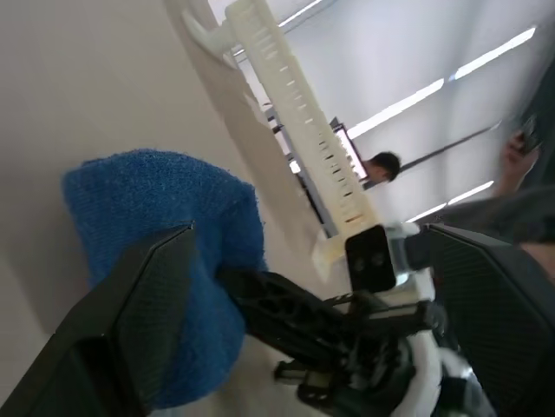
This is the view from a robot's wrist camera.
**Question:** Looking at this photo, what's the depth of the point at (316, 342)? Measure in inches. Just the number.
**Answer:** 6.1

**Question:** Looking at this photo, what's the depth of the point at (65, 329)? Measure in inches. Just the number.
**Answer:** 2.3

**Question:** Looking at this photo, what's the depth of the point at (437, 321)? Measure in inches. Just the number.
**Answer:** 5.8

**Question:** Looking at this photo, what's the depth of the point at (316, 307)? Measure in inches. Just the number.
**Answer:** 6.1

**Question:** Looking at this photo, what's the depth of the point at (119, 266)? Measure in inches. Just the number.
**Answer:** 2.8

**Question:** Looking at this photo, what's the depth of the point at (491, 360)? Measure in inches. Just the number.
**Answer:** 2.7

